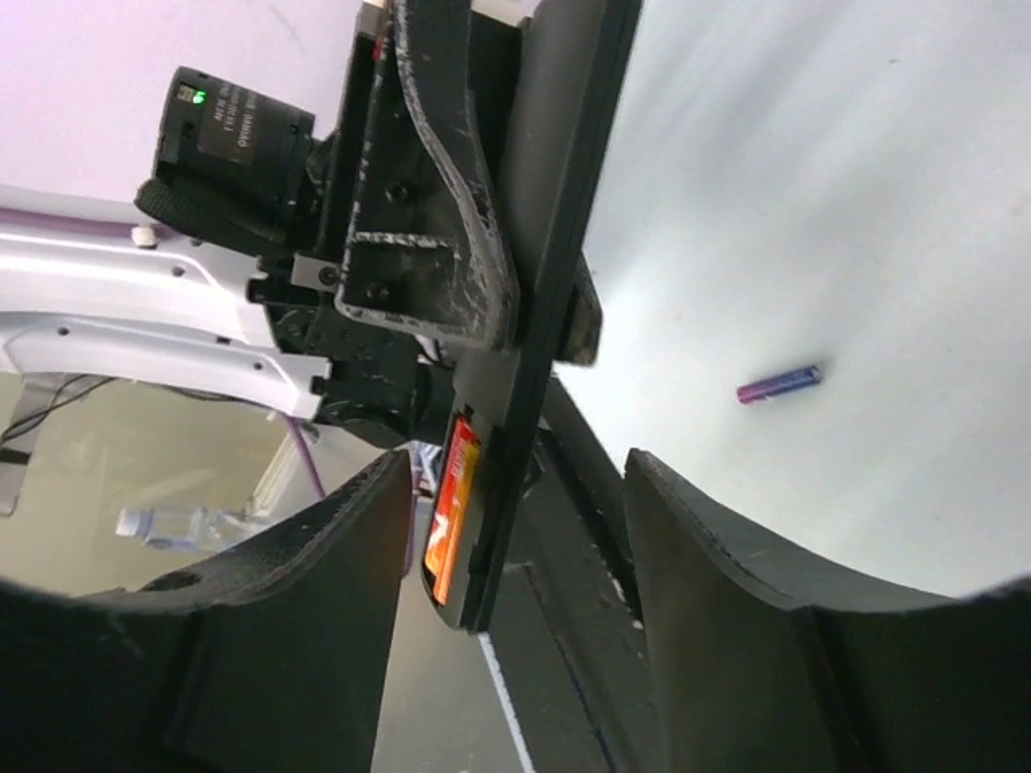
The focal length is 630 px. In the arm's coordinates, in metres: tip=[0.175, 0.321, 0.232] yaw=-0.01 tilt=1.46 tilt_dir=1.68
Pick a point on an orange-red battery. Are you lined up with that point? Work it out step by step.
Orange-red battery: at (455, 504)
Going straight down, the gripper lands at: (517, 462)
Offset right in the image ≈ -0.019 m
Offset up in the image ≈ -0.007 m
Image right, in the arm's axes = (cos(yaw), sin(yaw)) = (cos(-0.01), sin(-0.01)) = (1.000, -0.010)
Image up, in the arm's axes = (-sin(yaw), cos(yaw)) = (0.010, 1.000)
Move = offset right · image right + offset up · image up = -0.019 · (1.000, -0.010) + (-0.007) · (0.010, 1.000) = (-0.019, -0.007) m
Goal = tip + move = (0.175, 0.321) + (-0.019, -0.007) = (0.156, 0.314) m
Distance to move = √((-0.019)² + (-0.007)²) = 0.02025 m
Lined up (within 0.02 m)? 0.02025 ≥ 0.02, so no
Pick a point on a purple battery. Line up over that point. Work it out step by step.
Purple battery: at (782, 385)
Going straight down, the gripper lands at: (517, 462)
Offset right in the image ≈ -0.023 m, after correcting for the viewing angle (in raw pixels, the point is right of the landing spot)
Offset up in the image ≈ 0.105 m
Image right, in the arm's axes = (cos(yaw), sin(yaw)) = (cos(-0.01), sin(-0.01)) = (1.000, -0.010)
Image up, in the arm's axes = (-sin(yaw), cos(yaw)) = (0.010, 1.000)
Move = offset right · image right + offset up · image up = -0.023 · (1.000, -0.010) + 0.105 · (0.010, 1.000) = (-0.022, 0.105) m
Goal = tip + move = (0.175, 0.321) + (-0.022, 0.105) = (0.153, 0.426) m
Distance to move = √((-0.022)² + 0.105²) = 0.107 m
Already lined up (within 0.02 m)? 0.107 ≥ 0.02, so no
